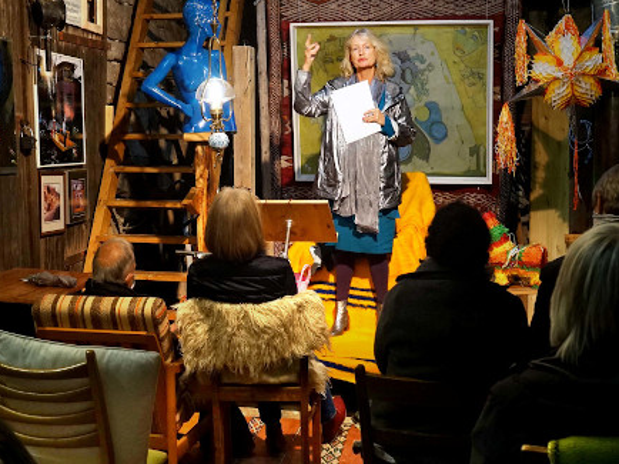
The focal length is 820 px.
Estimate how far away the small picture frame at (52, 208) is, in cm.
509.4
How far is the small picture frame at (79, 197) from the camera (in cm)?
546.3
